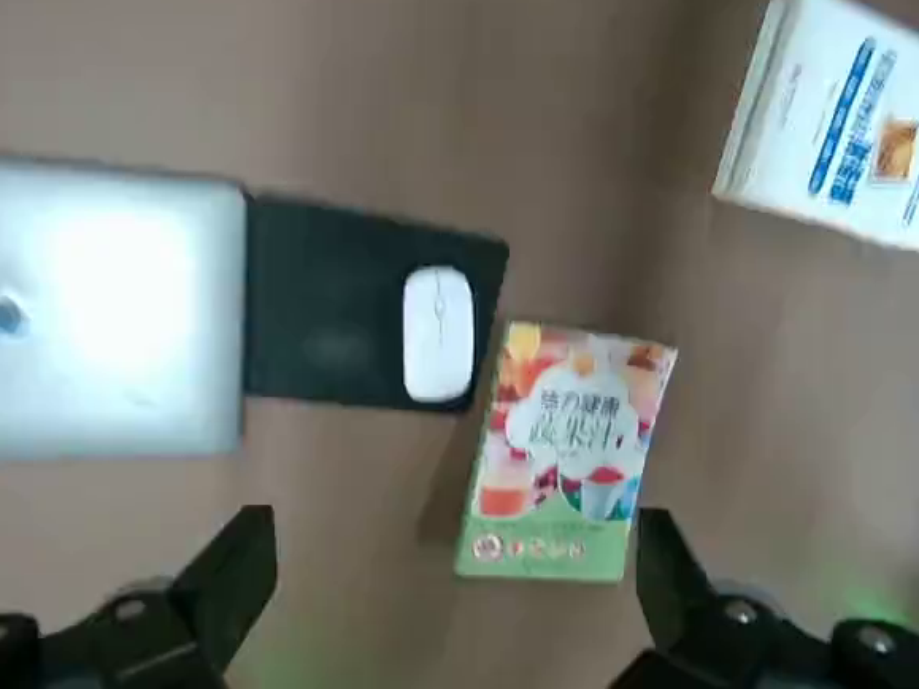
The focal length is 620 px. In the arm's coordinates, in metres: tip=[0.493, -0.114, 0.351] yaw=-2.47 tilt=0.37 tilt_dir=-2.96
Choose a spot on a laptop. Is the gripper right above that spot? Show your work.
Laptop: at (110, 308)
Spot straight below the gripper: (344, 258)
Error right in the image ≈ -0.162 m
Error up in the image ≈ -0.022 m
Image right, in the arm's axes = (cos(yaw), sin(yaw)) = (cos(-2.47), sin(-2.47)) = (-0.783, -0.622)
Image up, in the arm's axes = (-sin(yaw), cos(yaw)) = (0.622, -0.783)
Move = error right · image right + error up · image up = -0.162 · (-0.783, -0.622) + (-0.022) · (0.622, -0.783) = (0.113, 0.118) m
New position = tip + move = (0.493, -0.114) + (0.113, 0.118) = (0.606, 0.004) m
Distance to move = √(0.113² + 0.118²) = 0.163 m
Lined up (within 0.02 m)? 0.163 ≥ 0.02, so no
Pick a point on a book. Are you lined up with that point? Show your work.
Book: at (567, 451)
Spot straight below the gripper: (344, 258)
Error right in the image ≈ 0.187 m
Error up in the image ≈ -0.194 m
Image right, in the arm's axes = (cos(yaw), sin(yaw)) = (cos(-2.47), sin(-2.47)) = (-0.783, -0.622)
Image up, in the arm's axes = (-sin(yaw), cos(yaw)) = (0.622, -0.783)
Move = error right · image right + error up · image up = 0.187 · (-0.783, -0.622) + (-0.194) · (0.622, -0.783) = (-0.267, 0.036) m
New position = tip + move = (0.493, -0.114) + (-0.267, 0.036) = (0.226, -0.078) m
Distance to move = √((-0.267)² + 0.036²) = 0.269 m
Lined up (within 0.02 m)? 0.269 ≥ 0.02, so no
